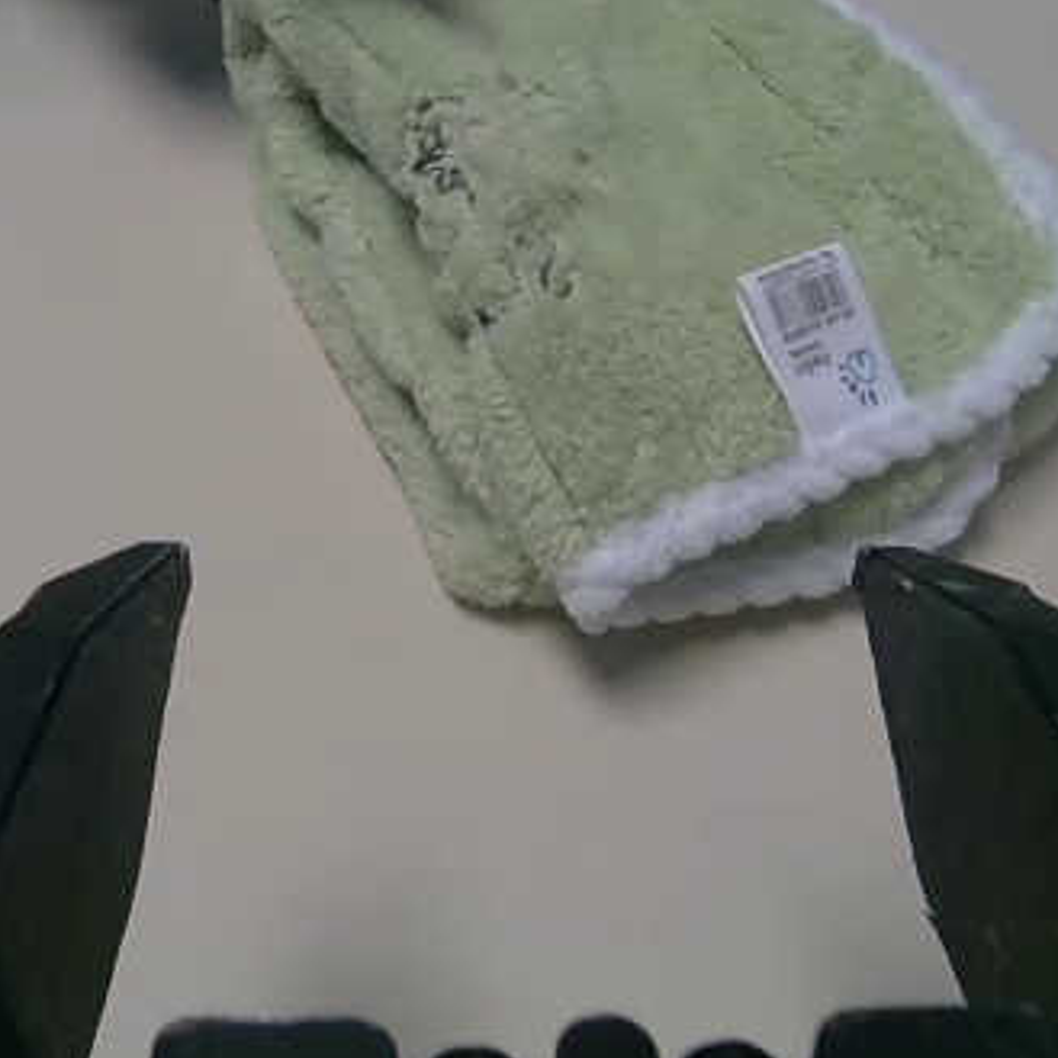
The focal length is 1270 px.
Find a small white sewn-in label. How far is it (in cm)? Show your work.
Pixel: (805, 307)
Endpoints: (786, 262), (851, 420)
Size in pixels = √((851 − 786)² + (420 − 262)²) = 171 px
True size ≈ 3.0 cm
Depth = focal length × true size ÷ size in pixels = 1270 × 3.0 ÷ 171 = 22.3 cm
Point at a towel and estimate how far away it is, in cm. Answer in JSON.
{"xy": [693, 291], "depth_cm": 21.6}
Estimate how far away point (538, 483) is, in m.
0.214
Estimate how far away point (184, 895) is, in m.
0.187
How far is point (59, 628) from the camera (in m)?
0.103
